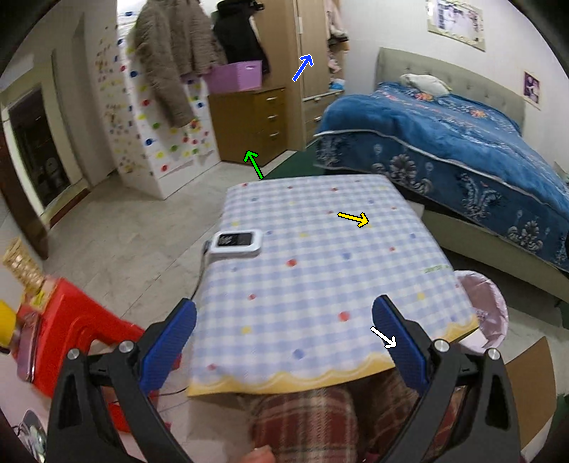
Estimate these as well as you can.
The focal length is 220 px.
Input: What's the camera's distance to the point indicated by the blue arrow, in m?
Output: 1.28 m
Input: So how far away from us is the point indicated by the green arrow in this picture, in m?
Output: 1.54 m
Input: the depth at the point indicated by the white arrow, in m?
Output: 0.08 m
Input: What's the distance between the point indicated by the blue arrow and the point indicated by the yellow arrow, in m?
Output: 1.65 m
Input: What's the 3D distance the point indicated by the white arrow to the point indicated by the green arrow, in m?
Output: 1.65 m
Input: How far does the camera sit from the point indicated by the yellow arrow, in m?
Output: 0.44 m
